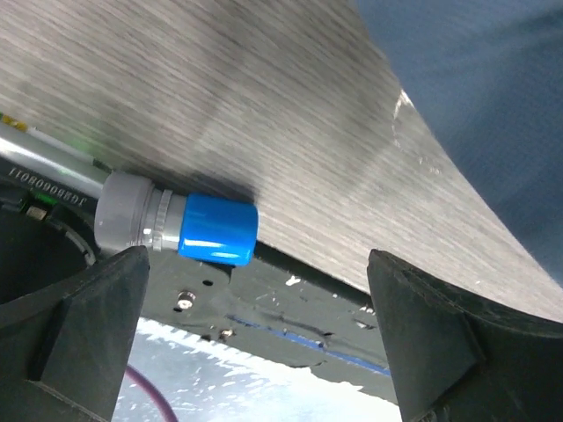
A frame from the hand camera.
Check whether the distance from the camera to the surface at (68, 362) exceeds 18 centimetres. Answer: Nope
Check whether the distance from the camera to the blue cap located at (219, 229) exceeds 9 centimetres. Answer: Yep
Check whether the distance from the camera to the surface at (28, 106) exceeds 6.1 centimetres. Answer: Yep
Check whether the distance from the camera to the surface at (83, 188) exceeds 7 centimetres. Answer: Yep
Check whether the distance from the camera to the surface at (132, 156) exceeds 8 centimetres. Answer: Yep
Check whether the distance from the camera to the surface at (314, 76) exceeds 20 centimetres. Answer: Nope
